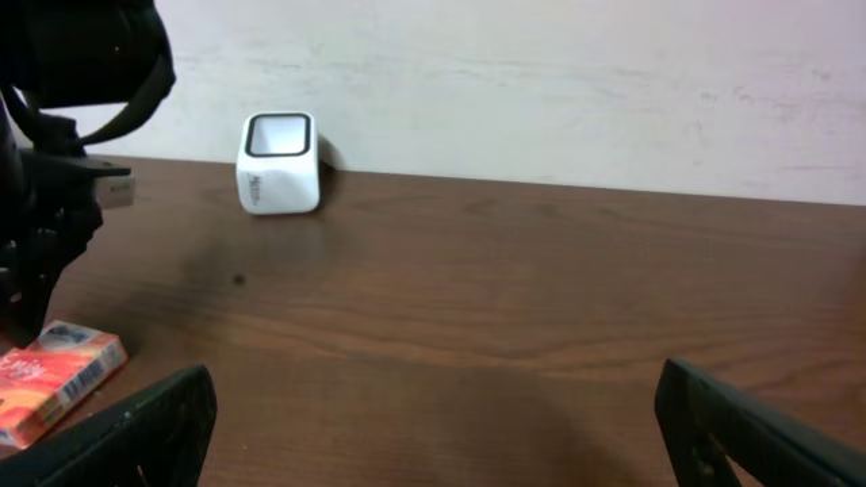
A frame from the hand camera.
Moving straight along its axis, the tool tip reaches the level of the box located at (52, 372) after 13.7 centimetres.
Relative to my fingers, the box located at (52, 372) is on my left.
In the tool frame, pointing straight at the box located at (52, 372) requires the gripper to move down.
